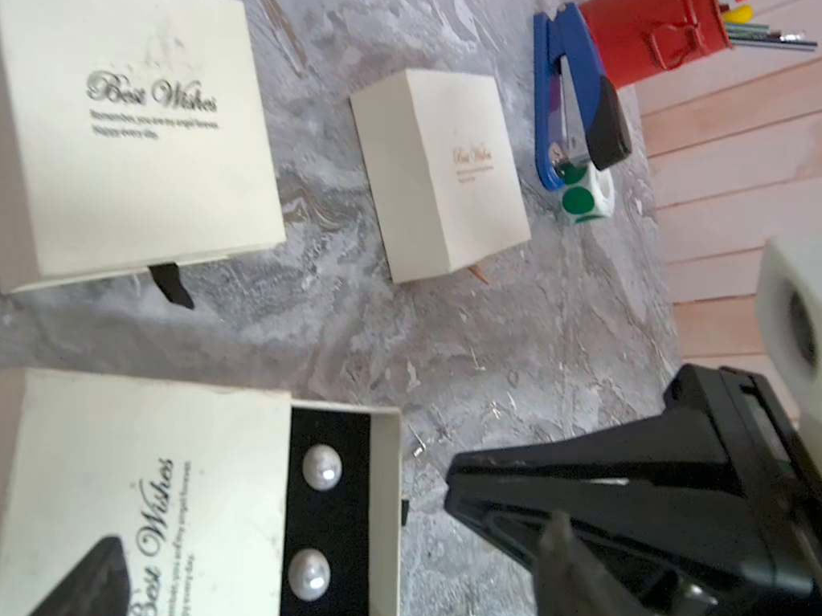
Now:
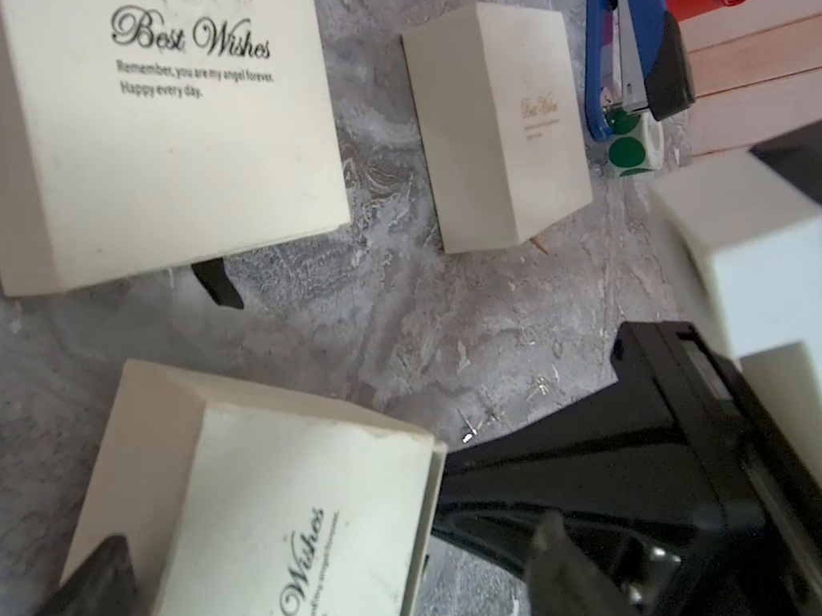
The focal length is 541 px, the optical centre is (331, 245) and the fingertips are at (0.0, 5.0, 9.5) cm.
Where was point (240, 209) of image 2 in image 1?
[188, 224]
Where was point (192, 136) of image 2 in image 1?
[149, 167]
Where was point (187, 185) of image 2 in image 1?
[144, 204]
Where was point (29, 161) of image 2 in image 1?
[20, 181]
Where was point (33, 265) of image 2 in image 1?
[20, 263]
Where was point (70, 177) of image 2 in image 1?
[51, 193]
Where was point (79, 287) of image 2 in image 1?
[55, 280]
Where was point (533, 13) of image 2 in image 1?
[464, 77]
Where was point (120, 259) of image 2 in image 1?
[87, 256]
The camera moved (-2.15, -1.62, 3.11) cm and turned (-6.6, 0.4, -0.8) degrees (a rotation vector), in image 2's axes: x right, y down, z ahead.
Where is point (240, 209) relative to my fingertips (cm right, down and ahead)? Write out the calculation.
In image 1: (188, 224)
Lens distortion: small
With the camera's turn undone = (188, 224) rotated by (6.6, -0.4, 0.8) degrees = (183, 159)
Parallax in x = 183 - 240 = -57 px
Pixels from centre = 183 - 331 = -148 px
Depth = (focal length * move right - pixels from centre * move ahead) / parallax = (541 * (-2.15) - (-148) * 3.11) / (-57) = (-1163.15 - (-460.28)) / (-57) = -702.87 / (-57) = 12.3 cm
Right of the camera = (x - centre x) * depth / focal length = (240 - 331) * 12.3 / 541 = -2.1 cm
Down from the camera = (y - centre y) * depth / focal length = (209 - 245) * 12.3 / 541 = -0.8 cm
From the fingertips = (right, down, depth) - fingertips = (-2.1, -0.8, 12.3) - (0.0, 5.0, 9.5) = (-2.1, -5.8, 2.8) cm
Between the fingers? no
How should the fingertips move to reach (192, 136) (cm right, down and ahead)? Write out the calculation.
In image 1: (149, 167)
Lens distortion: small
With the camera's turn undone = (149, 167) rotated by (6.6, -0.4, 0.8) degrees = (142, 99)
Parallax in x = 142 - 192 = -50 px
Pixels from centre = 142 - 331 = -189 px
Depth = (focal length * move right - pixels from centre * move ahead) / parallax = (541 * (-2.15) - (-189) * 3.11) / (-50) = (-1163.15 - (-587.79)) / (-50) = -575.36 / (-50) = 11.5 cm
Right of the camera = (x - centre x) * depth / focal length = (192 - 331) * 11.5 / 541 = -3.0 cm
Down from the camera = (y - centre y) * depth / focal length = (136 - 245) * 11.5 / 541 = -2.3 cm
From the fingertips = (right, down, depth) - fingertips = (-3.0, -2.3, 11.5) - (0.0, 5.0, 9.5) = (-3.0, -7.3, 2.0) cm
Between the fingers? no
